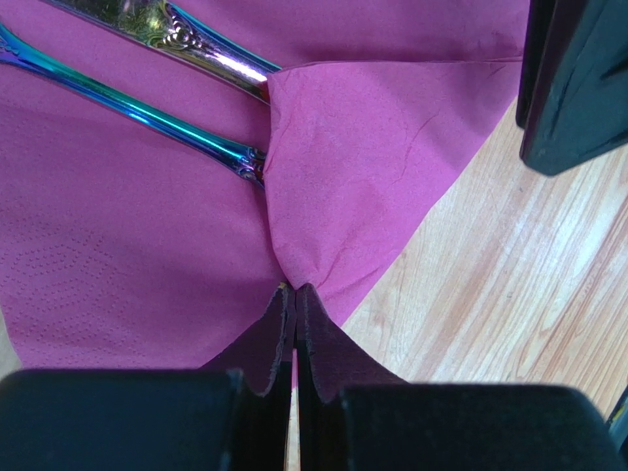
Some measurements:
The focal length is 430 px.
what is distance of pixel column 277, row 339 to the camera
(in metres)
about 0.093 metres
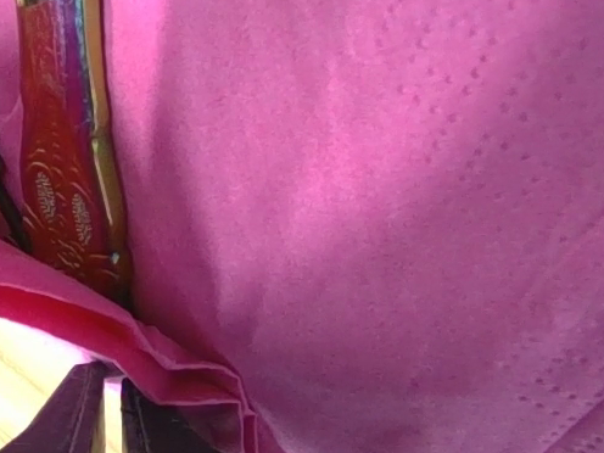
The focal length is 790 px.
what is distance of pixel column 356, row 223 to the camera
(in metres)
about 0.088 metres
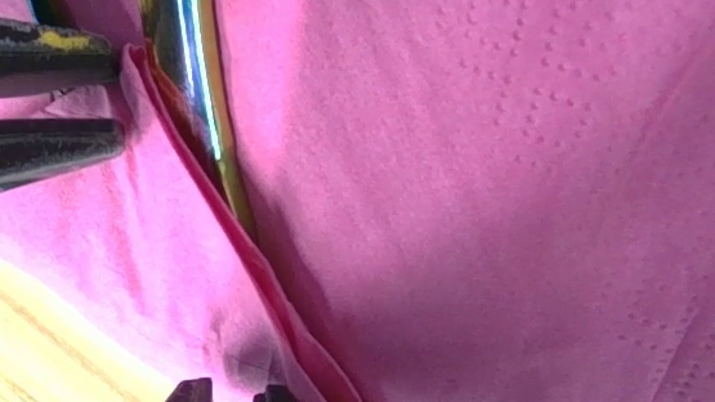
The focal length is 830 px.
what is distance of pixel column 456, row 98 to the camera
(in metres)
about 0.096 metres
